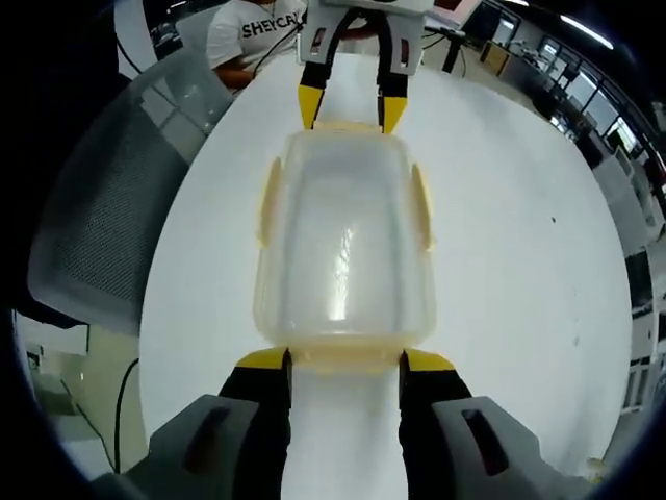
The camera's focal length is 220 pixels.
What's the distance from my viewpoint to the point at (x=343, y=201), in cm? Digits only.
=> 21.9
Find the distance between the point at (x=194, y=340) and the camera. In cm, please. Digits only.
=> 17.3
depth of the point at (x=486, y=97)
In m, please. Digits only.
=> 0.390
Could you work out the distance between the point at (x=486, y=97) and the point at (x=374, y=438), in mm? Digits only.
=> 743
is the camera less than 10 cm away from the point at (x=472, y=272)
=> no
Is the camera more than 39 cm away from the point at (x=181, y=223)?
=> no
